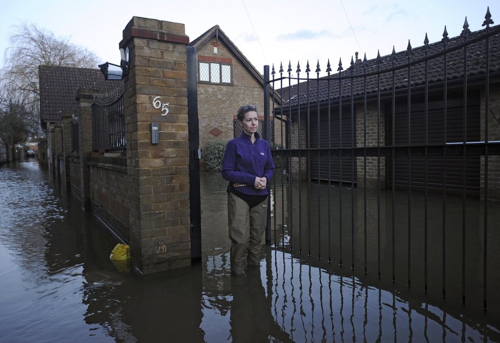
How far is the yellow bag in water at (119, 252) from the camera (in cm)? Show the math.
Endpoints: (109, 255), (129, 255)
True size ≈ 25.0 cm
Apparent size = 129 - 109 = 20 px
Focal length ≈ 380 px
Distance from the camera = focal length × true size / apparent size = 380 × 25.0 / 20 = 475.0 cm
